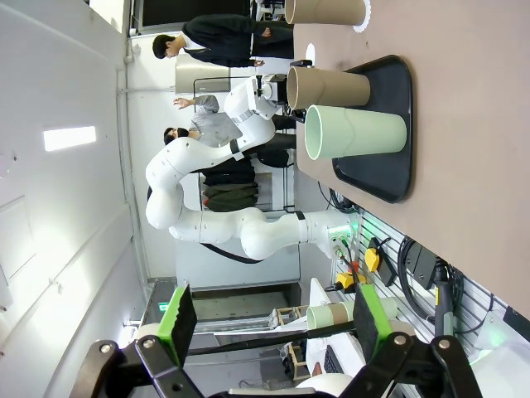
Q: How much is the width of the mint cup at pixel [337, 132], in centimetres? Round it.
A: approximately 7 centimetres
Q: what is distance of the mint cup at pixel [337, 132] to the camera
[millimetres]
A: approximately 426 millimetres
